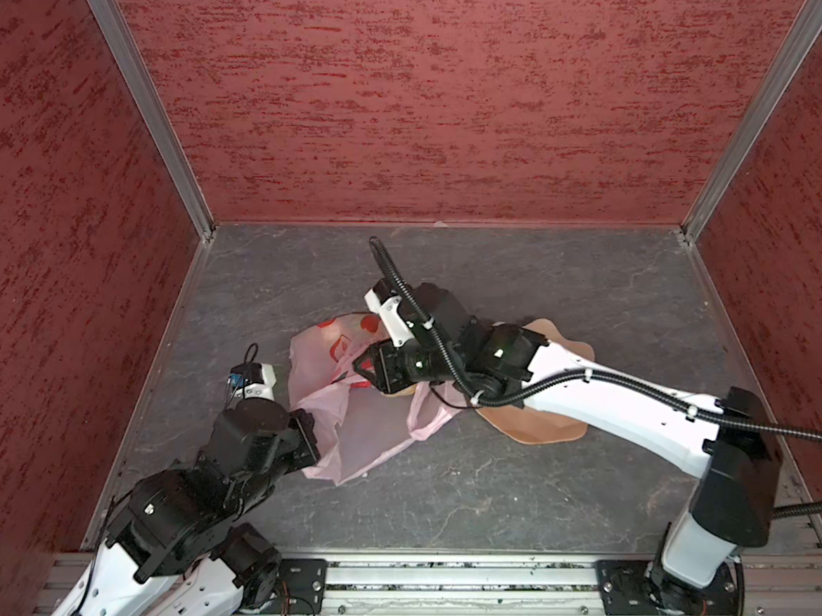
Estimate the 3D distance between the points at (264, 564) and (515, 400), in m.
0.409
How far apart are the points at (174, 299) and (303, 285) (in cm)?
29.8
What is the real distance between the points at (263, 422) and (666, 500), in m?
0.689
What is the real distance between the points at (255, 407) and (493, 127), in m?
0.755
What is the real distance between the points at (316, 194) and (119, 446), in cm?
64.7
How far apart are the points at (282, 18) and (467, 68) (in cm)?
33.8
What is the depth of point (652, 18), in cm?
88.6
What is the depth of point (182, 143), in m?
1.097
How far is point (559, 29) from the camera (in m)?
0.896
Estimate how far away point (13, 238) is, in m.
0.690
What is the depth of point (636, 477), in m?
0.868
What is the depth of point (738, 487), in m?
0.429
